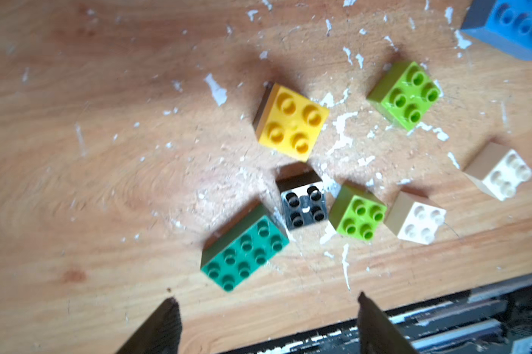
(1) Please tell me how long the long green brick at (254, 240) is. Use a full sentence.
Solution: Based on the photo, the length of the long green brick at (254, 240) is estimated at 2.5 in.
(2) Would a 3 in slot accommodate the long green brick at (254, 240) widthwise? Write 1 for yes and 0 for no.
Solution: 1
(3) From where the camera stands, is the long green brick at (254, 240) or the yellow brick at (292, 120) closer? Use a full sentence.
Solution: Between the long green brick at (254, 240) and the yellow brick at (292, 120), the lens is nearest to the yellow brick.
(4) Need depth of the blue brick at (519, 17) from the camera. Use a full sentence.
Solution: The range from the camera to the blue brick at (519, 17) is 6.4 in.
